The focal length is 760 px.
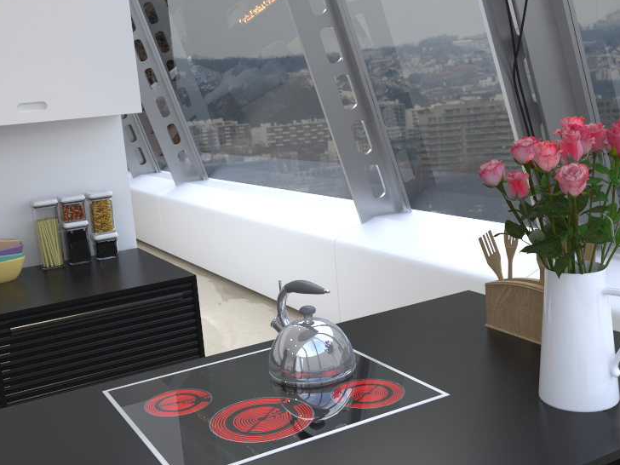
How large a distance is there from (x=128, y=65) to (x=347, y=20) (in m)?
1.63

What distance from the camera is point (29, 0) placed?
3056 mm

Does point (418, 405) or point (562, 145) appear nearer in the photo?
point (562, 145)

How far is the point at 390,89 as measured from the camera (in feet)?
14.4

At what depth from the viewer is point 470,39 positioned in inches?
144

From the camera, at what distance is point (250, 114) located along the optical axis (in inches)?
244

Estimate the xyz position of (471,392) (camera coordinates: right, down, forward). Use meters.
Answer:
(0.36, 0.36, 1.70)

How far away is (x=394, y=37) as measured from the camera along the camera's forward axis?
13.6 ft

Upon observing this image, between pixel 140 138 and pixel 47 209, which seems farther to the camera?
pixel 140 138

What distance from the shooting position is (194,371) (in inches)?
77.3

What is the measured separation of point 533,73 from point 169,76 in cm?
495

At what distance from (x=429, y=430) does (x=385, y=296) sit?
9.00 feet

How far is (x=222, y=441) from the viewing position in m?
1.55

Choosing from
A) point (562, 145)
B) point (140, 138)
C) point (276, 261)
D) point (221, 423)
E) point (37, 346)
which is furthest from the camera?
point (140, 138)

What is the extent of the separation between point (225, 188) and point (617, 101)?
4.34 meters

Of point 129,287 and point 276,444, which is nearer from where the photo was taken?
point 276,444

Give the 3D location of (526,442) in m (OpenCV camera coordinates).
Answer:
(0.41, 0.40, 1.45)

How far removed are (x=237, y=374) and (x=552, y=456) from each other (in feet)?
2.68

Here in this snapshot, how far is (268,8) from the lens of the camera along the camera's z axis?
203 inches

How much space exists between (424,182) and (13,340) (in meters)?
2.62

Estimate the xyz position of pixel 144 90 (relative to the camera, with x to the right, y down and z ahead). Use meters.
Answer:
(-1.65, -1.42, 7.47)

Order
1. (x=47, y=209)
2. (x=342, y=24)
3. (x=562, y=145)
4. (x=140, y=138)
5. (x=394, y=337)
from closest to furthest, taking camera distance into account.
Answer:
1. (x=562, y=145)
2. (x=394, y=337)
3. (x=47, y=209)
4. (x=342, y=24)
5. (x=140, y=138)

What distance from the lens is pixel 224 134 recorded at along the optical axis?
6878 millimetres
